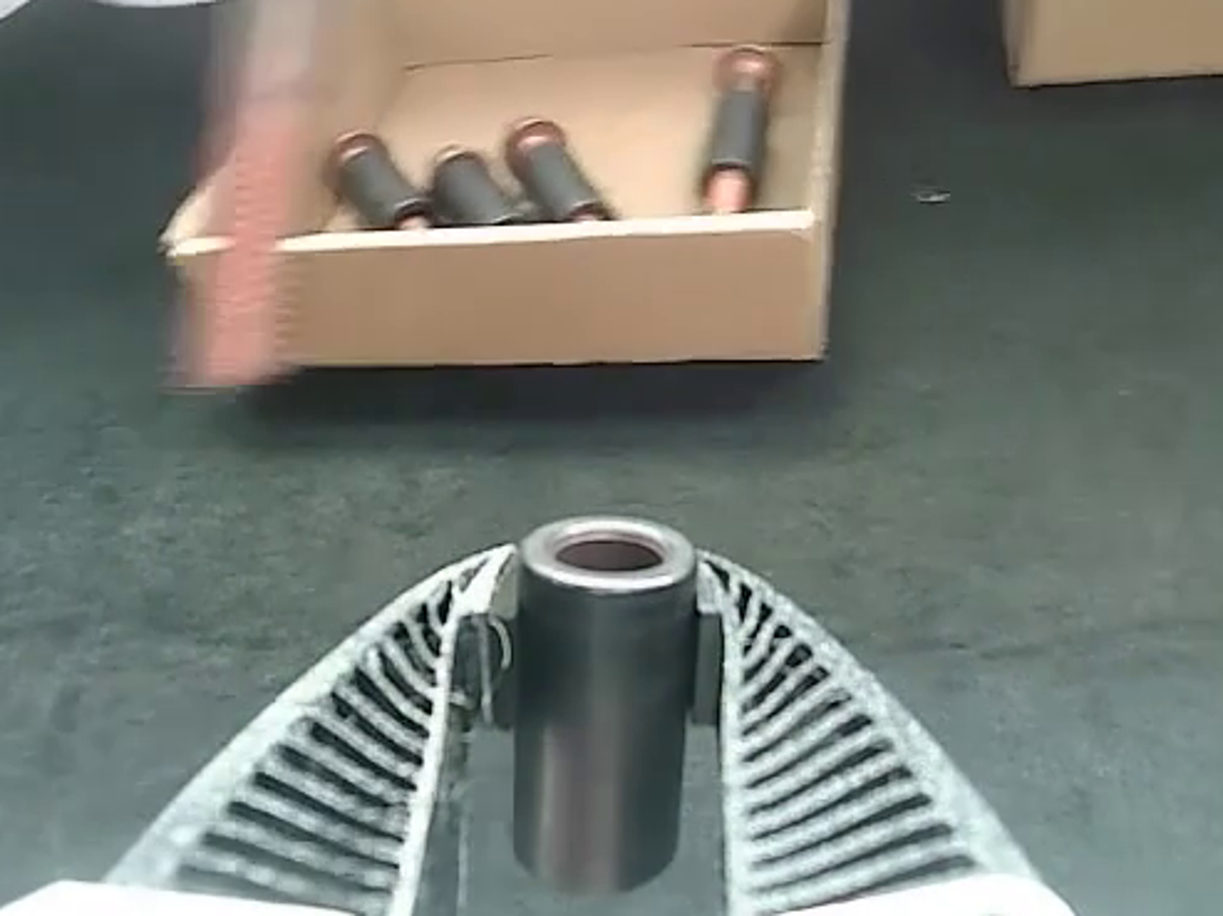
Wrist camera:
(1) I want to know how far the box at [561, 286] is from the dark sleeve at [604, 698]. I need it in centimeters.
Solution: Around 15.9 cm
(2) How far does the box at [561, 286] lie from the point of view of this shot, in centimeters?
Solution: Around 26.2 cm
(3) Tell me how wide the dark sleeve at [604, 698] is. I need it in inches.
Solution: Around 0.8 in
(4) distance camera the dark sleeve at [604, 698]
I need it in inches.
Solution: Around 4.5 in
